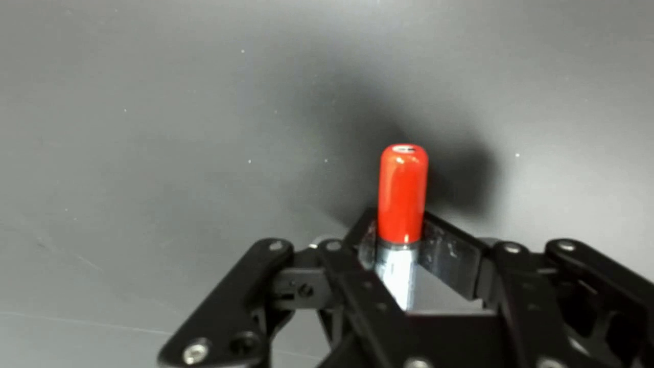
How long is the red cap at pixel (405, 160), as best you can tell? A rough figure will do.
4 cm.
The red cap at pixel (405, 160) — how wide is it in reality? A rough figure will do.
2 cm.
